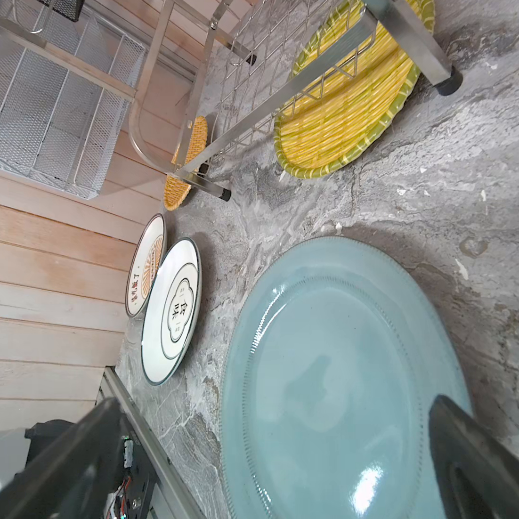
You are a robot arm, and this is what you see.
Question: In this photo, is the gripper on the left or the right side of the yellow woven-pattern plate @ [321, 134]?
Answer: left

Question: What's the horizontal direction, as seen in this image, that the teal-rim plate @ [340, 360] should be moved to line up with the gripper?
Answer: left

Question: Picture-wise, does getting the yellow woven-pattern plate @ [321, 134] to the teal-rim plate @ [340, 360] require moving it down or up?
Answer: down

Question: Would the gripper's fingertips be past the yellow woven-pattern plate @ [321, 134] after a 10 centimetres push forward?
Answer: No

